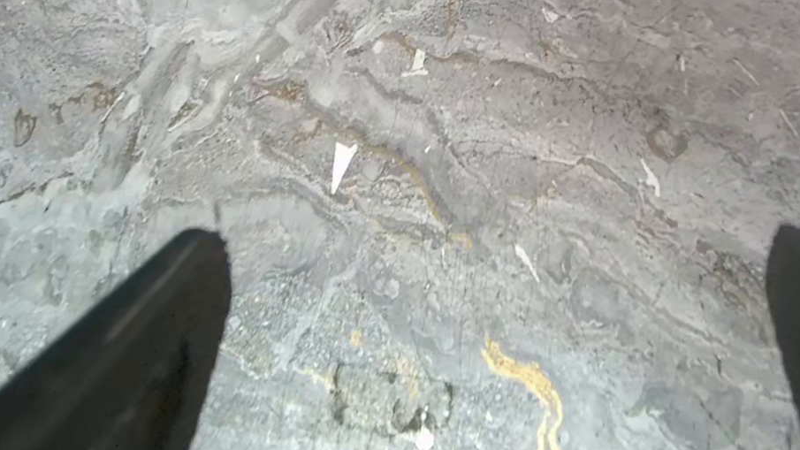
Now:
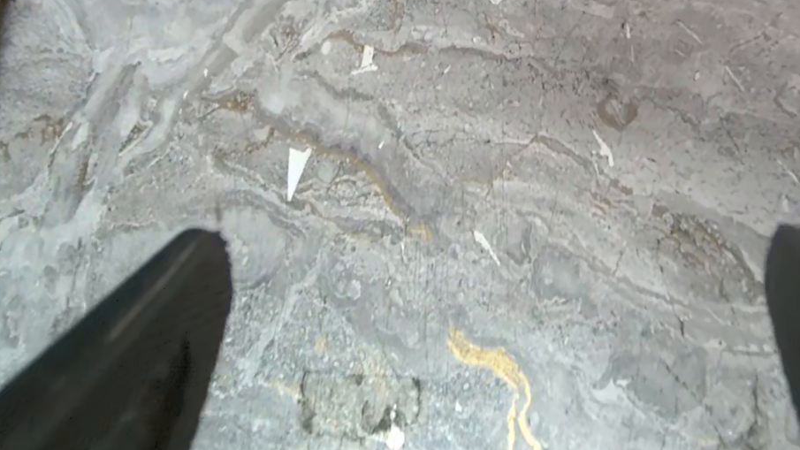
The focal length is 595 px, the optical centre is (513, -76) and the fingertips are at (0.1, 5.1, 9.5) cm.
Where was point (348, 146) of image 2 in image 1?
[394, 147]
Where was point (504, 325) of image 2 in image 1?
[539, 342]
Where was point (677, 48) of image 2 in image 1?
[732, 86]
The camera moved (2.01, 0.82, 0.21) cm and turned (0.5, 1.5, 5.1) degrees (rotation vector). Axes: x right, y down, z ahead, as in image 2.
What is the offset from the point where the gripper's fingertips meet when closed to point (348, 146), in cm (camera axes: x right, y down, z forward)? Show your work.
Same point in image 1: (394, 147)
Lens distortion: small
Without the rotation = (394, 147) rotated by (-0.5, -1.5, -5.1) degrees = (398, 165)
Parallax in x = 398 − 348 = 50 px
Pixels from centre = 398 − 513 = -115 px
Depth = (focal length × move right − pixels from centre × move ahead) / parallax = (595 × 2.01 − (-115) × 0.21) / 50 = (1195.95 − (-24.15)) / 50 = 1220.1 / 50 = 24.4 cm
Right of the camera ≈ -6.7 cm
Down from the camera ≈ 8.5 cm
Offset = (right, down, depth) − fingertips = (-6.7, 8.5, 24.4) − (0.1, 5.1, 9.5) = (-6.8, 3.4, 14.9) cm
Is that point where the fingertips would close? no
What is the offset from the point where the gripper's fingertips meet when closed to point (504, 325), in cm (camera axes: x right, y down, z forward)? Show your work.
Same point in image 1: (539, 342)
Lens distortion: small
Without the rotation = (539, 342) rotated by (-0.5, -1.5, -5.1) degrees = (561, 346)
Parallax in x = 561 − 504 = 57 px
Pixels from centre = 561 − 513 = 48 px
Depth = (focal length × move right − pixels from centre × move ahead) / parallax = (595 × 2.01 − 48 × 0.21) / 57 = (1195.95 − 10.08) / 57 = 1185.87 / 57 = 20.8 cm
Right of the camera ≈ -0.3 cm
Down from the camera ≈ 13.1 cm
Offset = (right, down, depth) − fingertips = (-0.3, 13.1, 20.8) − (0.1, 5.1, 9.5) = (-0.4, 8.0, 11.3) cm
Is that point where the fingertips would close? no
